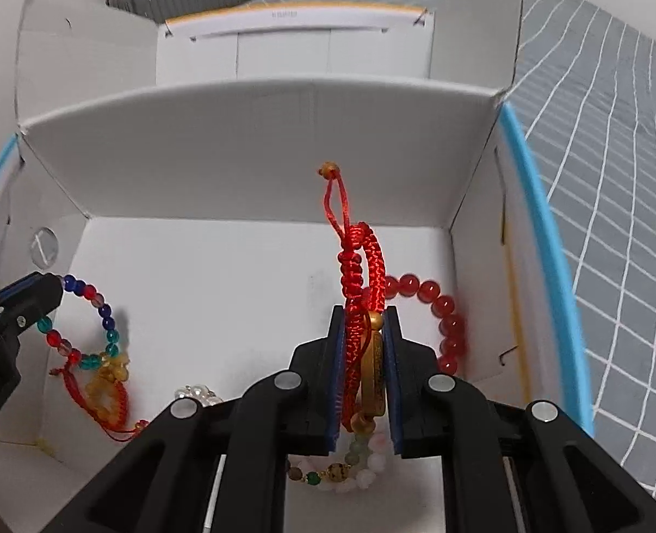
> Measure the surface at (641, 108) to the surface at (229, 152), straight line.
68.3 cm
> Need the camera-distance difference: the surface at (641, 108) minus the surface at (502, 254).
21.5 cm
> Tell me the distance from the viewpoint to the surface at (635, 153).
29.6 cm
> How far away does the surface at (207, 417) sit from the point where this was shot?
7.2 cm
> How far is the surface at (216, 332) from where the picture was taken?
21.2 cm
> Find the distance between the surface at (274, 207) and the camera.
23.2 cm
